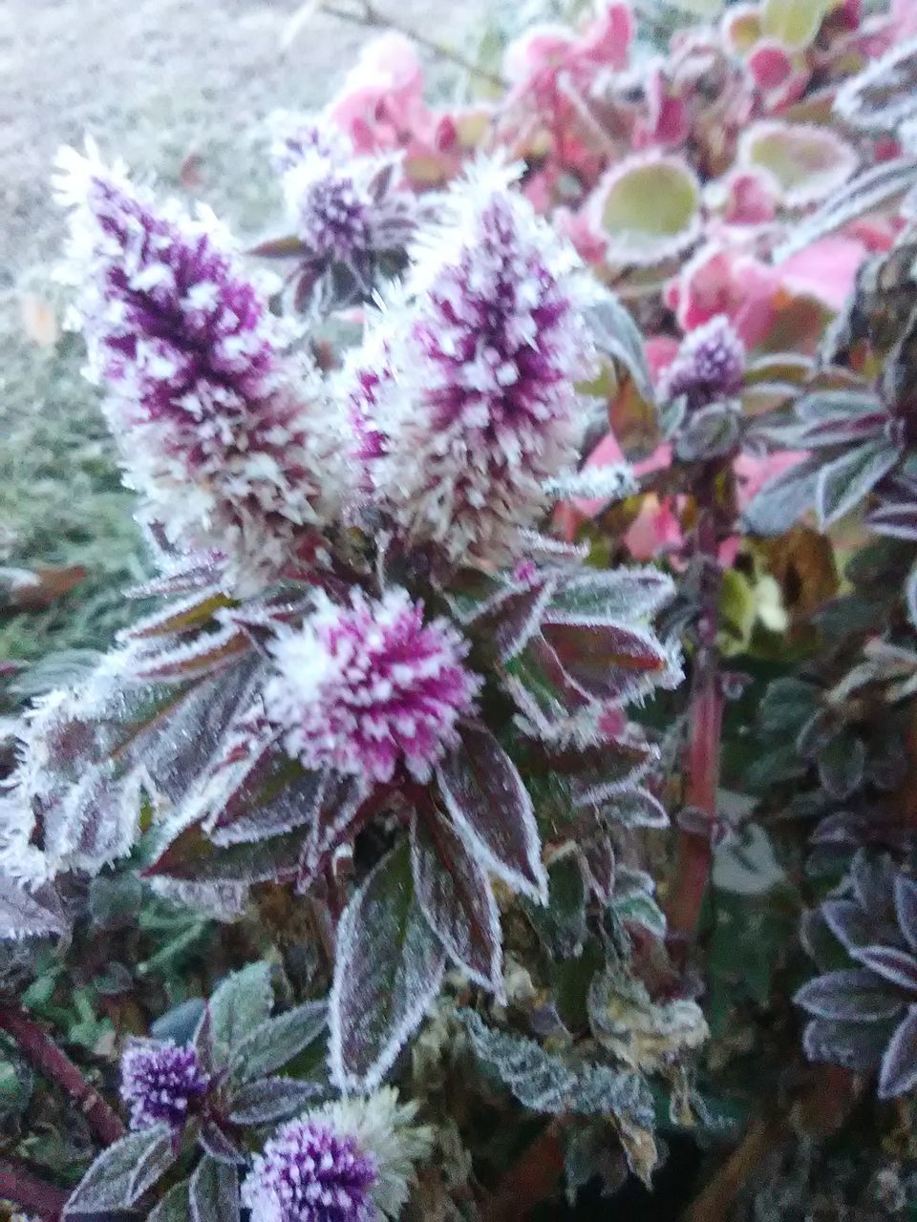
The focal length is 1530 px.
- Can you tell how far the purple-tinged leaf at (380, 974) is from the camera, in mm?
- 229 mm
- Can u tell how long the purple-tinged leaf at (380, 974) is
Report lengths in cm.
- 3.8 cm
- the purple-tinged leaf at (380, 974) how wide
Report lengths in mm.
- 16 mm
